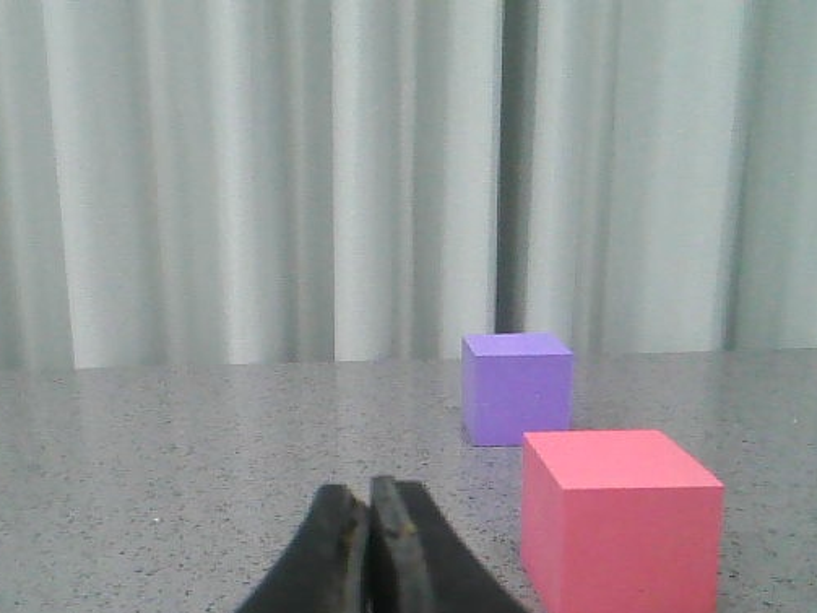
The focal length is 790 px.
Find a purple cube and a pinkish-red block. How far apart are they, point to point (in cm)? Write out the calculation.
Purple cube: pixel (515, 373), depth ≈ 49.2 cm
Pinkish-red block: pixel (619, 504), depth ≈ 29.2 cm
Difference across the image ≈ 4.3 cm
Depth difference = 49.2 − 29.2 = 20.0 cm
Total distance = √(difference across the image² + depth difference²) = √(4.3² + 20.0²) = 20.5 cm
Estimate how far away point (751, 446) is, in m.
0.50
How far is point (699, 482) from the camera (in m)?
0.29
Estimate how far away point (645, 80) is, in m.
0.70
